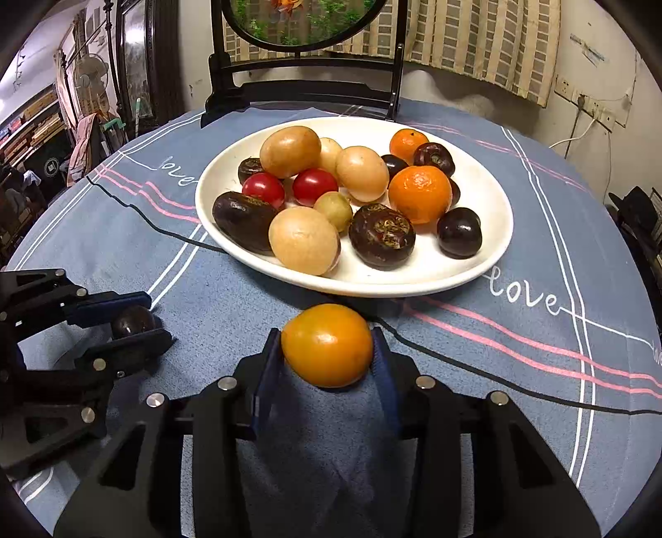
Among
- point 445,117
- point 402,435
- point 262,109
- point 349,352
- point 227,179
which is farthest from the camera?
point 262,109

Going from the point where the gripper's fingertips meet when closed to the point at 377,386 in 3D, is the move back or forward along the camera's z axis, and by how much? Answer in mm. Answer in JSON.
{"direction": "back", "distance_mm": 32}

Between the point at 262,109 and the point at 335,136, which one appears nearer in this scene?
the point at 335,136

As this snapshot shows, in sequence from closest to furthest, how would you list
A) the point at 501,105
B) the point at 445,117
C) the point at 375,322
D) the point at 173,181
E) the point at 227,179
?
1. the point at 375,322
2. the point at 227,179
3. the point at 173,181
4. the point at 445,117
5. the point at 501,105

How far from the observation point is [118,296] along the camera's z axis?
114 millimetres

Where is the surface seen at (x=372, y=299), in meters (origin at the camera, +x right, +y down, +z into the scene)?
(0.025, 0.016, 0.141)

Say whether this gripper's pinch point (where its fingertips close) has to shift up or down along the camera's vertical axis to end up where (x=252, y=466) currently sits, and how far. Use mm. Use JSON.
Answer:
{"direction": "down", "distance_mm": 52}

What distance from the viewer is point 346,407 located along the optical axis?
0.106 m

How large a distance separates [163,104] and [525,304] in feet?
5.637

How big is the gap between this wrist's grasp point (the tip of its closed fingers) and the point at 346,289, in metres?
0.036

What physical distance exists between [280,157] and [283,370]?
0.428 ft

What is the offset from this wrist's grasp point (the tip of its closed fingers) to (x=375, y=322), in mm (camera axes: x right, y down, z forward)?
(24, -9, 5)

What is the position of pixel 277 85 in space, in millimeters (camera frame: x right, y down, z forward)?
(-93, -337, 368)

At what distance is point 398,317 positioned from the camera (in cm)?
13.6

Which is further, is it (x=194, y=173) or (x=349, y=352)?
(x=194, y=173)

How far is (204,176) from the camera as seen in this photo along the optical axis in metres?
0.176

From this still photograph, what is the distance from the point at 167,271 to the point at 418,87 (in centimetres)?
104.0

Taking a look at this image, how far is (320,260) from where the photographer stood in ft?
0.408

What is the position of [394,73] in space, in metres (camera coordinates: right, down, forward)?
(0.101, -0.299, 0.292)

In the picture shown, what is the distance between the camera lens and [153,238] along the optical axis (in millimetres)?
182

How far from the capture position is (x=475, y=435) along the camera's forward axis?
61 millimetres

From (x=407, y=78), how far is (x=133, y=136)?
1.694 m

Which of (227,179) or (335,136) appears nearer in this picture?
(227,179)

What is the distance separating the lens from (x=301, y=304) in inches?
5.61

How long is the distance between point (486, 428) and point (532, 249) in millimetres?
177

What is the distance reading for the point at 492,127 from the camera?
0.362 metres

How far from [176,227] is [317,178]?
0.127m
